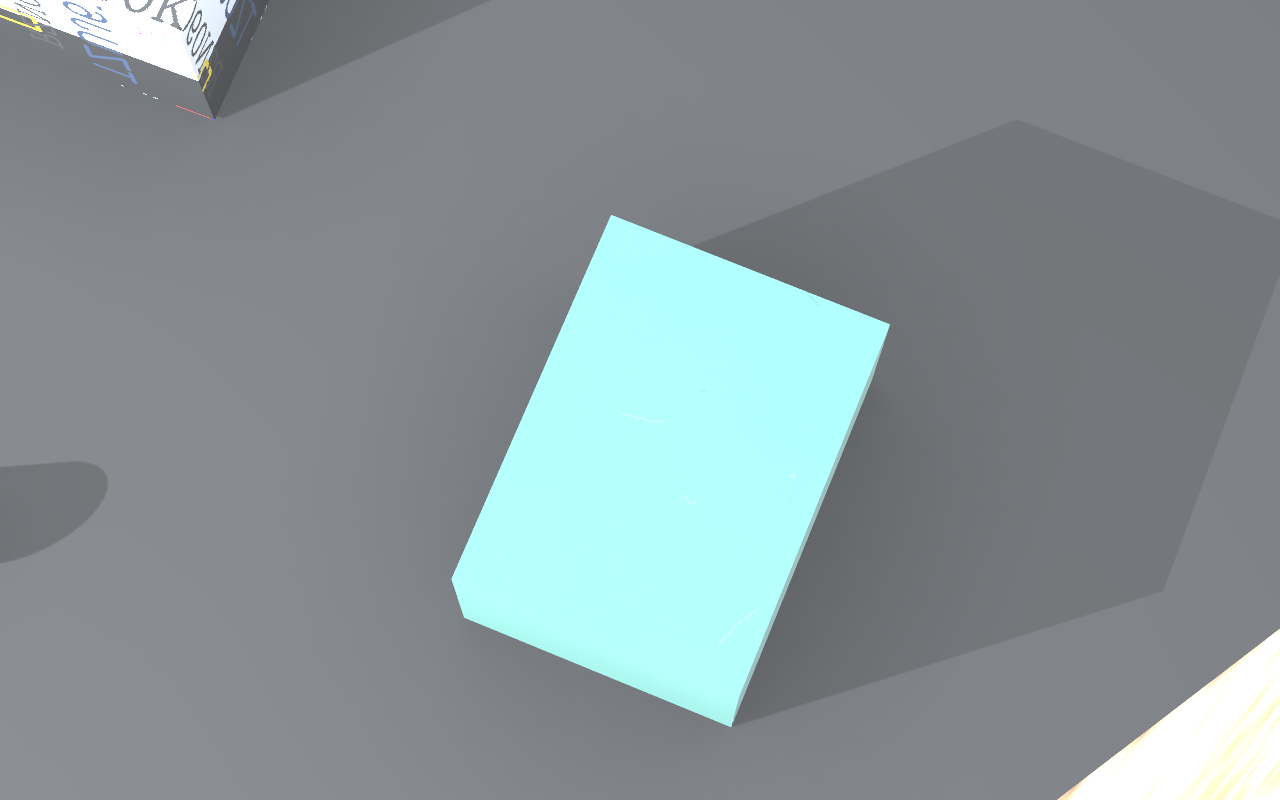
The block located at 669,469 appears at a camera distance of 42.4 cm.
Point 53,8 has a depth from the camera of 44.8 cm.
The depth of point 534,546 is 42.1 cm.
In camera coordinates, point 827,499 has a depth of 45.7 cm.
